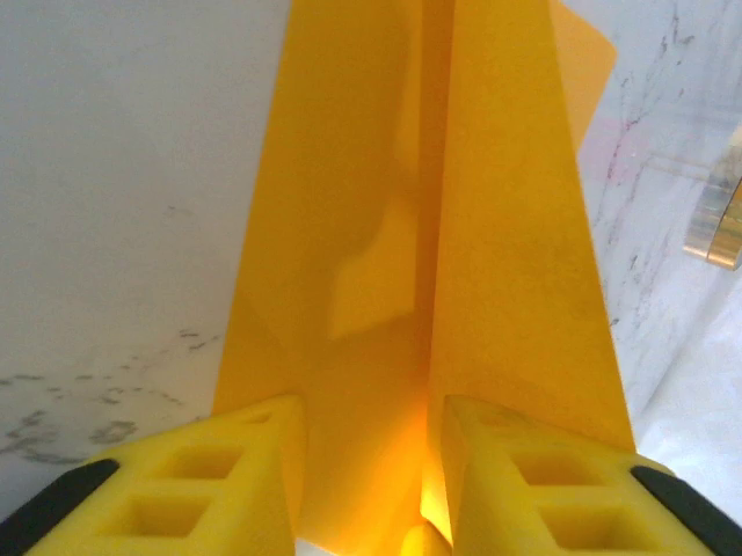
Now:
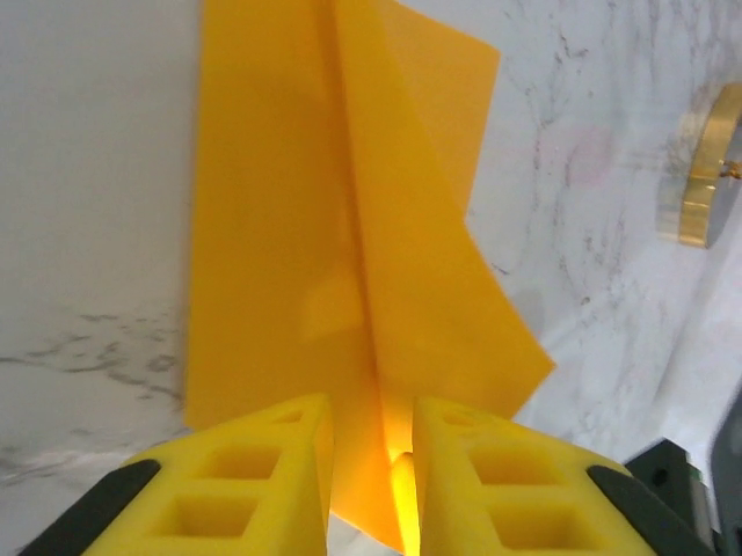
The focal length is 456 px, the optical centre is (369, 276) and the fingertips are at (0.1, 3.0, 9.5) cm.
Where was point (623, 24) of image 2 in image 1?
[734, 10]
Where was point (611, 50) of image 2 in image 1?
[715, 39]
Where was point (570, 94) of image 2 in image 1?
[663, 90]
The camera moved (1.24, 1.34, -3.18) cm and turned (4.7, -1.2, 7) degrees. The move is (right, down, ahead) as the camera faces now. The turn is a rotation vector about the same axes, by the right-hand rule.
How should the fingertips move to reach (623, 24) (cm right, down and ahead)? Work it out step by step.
In image 1: (734, 10)
Lens distortion: small
Corrected for the turn = (734, 10) rotated by (-4.7, 1.2, -7) degrees = (700, 13)
Shift in x = 700 - 623 = 77 px
Pixels from centre = 700 - 369 = 331 px
Depth = (focal length * move right - pixels from centre * move ahead) / shift = (456 * 1.24 - 331 * (-3.18)) / 77 = (565.44 - (-1052.58)) / 77 = 1618.02 / 77 = 21.0 cm
Right of the camera ≈ 11.9 cm
Down from the camera ≈ -11.8 cm
Offset = (right, down, depth) - fingertips = (11.9, -11.8, 21.0) - (0.1, 3.0, 9.5) = (11.8, -14.8, 11.5) cm
Between the fingers? no
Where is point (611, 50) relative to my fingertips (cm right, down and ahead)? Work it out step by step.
In image 1: (715, 39)
Lens distortion: small
Corrected for the turn = (715, 39) rotated by (-4.7, 1.2, -7) degrees = (687, 42)
Shift in x = 687 - 611 = 76 px
Pixels from centre = 687 - 369 = 318 px
Depth = (focal length * move right - pixels from centre * move ahead) / shift = (456 * 1.24 - 318 * (-3.18)) / 76 = (565.44 - (-1011.24)) / 76 = 1576.68 / 76 = 20.7 cm
Right of the camera ≈ 11.1 cm
Down from the camera ≈ -10.4 cm
Offset = (right, down, depth) - fingertips = (11.1, -10.4, 20.7) - (0.1, 3.0, 9.5) = (11.0, -13.4, 11.2) cm
Between the fingers? no
